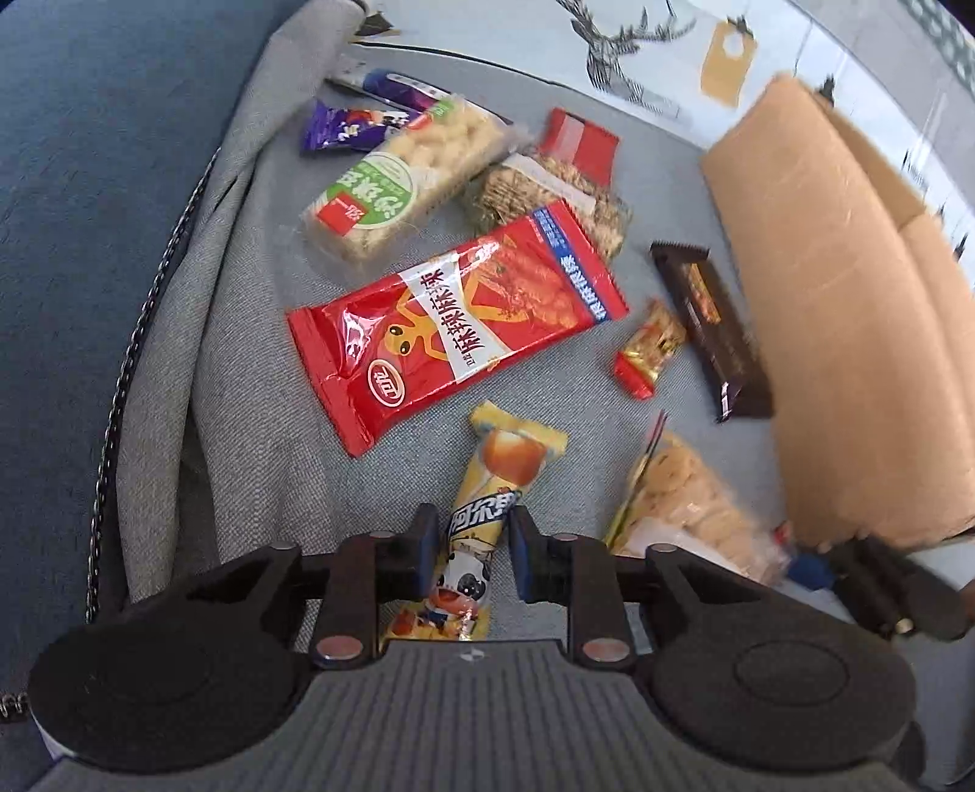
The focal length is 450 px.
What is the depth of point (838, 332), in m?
0.20
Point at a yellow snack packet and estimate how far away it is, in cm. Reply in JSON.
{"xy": [488, 488], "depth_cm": 14.8}
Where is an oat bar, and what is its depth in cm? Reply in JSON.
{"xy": [537, 189], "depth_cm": 21.9}
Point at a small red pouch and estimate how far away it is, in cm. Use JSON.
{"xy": [579, 144], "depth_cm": 27.2}
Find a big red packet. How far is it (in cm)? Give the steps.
Position in the image: (451, 329)
Opposite edges: (425, 262), (485, 375)
Size in pixels = sqrt((485 - 425)**2 + (375 - 262)**2) = 128 px
True size ~ 5.5 cm
Depth = focal length * true size / size in pixels = 450 * 5.5 / 128 = 19.3 cm
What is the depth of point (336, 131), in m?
0.21
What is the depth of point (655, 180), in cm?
29.9
